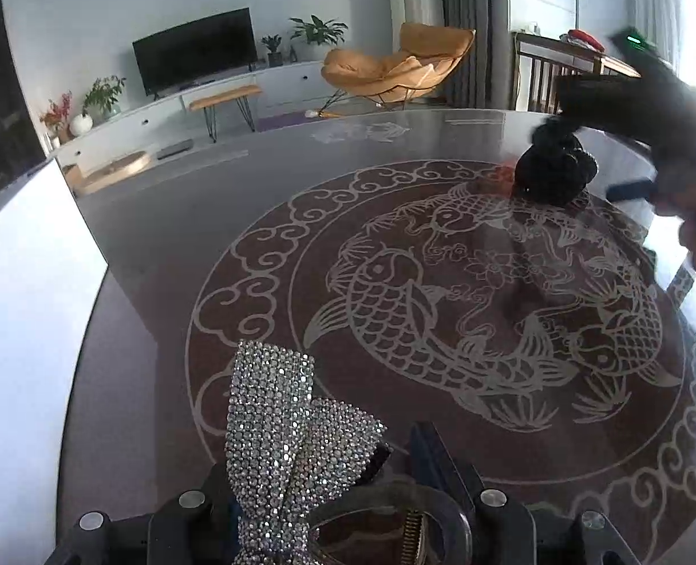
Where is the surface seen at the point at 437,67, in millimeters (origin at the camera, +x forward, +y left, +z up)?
(1853, -554, 1365)

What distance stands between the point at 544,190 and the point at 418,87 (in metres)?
1.806

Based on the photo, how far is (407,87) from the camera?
66.67 inches

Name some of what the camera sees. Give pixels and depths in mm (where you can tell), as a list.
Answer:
- glass table [146, 266]
- silver rhinestone bow hair clip [289, 489]: 76 mm

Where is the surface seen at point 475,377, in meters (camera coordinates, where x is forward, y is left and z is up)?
(0.151, -0.059, -0.042)

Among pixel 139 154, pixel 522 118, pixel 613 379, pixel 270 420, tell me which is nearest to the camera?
pixel 270 420

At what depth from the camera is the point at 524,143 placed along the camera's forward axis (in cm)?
38.8

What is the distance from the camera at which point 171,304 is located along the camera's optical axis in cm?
20.9

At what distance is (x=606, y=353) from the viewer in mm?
147

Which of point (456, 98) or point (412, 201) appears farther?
point (456, 98)

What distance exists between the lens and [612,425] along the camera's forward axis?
11.7cm

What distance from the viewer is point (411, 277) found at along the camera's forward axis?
8.04 inches

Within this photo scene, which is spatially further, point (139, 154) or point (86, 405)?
point (139, 154)

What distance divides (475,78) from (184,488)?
294.3 centimetres

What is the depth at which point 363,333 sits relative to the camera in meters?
0.177

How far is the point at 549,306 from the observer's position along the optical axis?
17.5 cm

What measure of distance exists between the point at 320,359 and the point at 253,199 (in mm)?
188

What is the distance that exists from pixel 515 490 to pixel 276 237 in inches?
8.52
